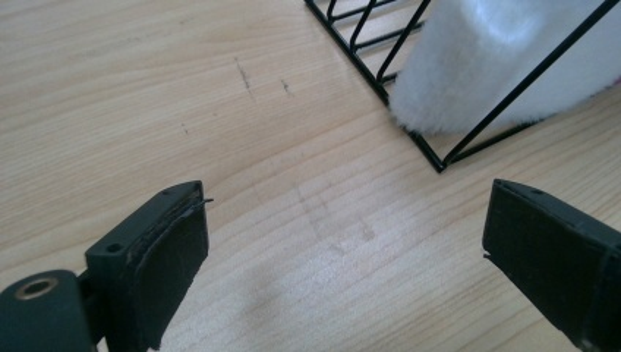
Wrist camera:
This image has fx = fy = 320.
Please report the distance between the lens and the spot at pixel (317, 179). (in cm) The depth is 16.5 cm.
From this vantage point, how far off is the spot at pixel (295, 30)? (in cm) Its depth is about 21.8 cm.
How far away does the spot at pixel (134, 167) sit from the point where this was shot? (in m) About 0.173 m.
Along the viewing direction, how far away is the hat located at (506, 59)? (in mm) Its depth is about 118 mm.
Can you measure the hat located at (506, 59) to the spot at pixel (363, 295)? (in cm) roughly 11.0 cm
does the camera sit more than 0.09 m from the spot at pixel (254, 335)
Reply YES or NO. YES
